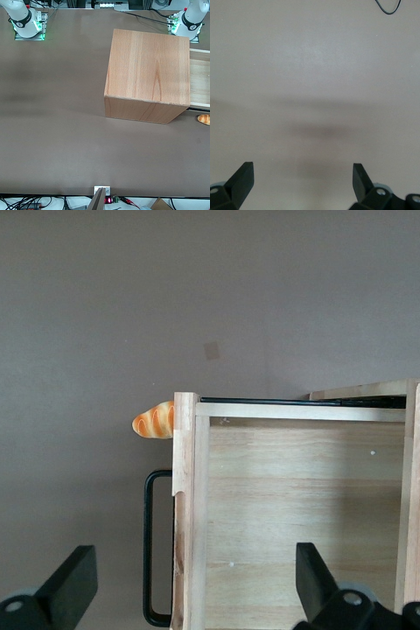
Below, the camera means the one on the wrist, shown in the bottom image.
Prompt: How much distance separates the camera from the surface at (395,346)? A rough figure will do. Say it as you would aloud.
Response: five hundred ninety-four millimetres

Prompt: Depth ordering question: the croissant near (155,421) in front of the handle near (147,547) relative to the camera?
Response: no

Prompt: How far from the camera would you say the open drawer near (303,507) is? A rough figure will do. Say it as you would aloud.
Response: three hundred ninety-eight millimetres

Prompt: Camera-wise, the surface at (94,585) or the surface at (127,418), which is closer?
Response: the surface at (94,585)

